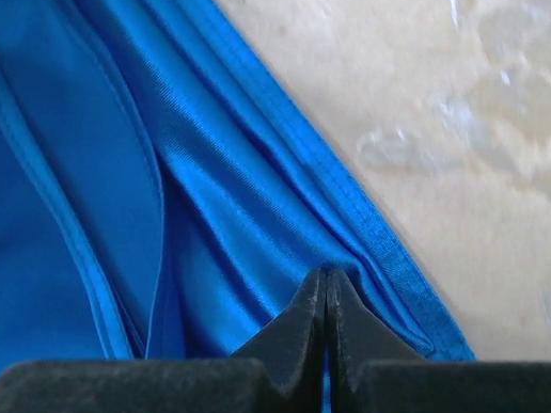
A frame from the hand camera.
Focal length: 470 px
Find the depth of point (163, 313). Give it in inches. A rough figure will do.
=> Somewhere near 6in.
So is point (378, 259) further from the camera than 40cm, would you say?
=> nope
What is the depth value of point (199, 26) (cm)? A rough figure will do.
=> That's 16cm.
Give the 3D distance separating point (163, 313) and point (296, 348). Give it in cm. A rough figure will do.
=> About 9cm, straight-line.
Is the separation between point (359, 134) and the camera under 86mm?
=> nope
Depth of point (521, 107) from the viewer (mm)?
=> That's 133mm.
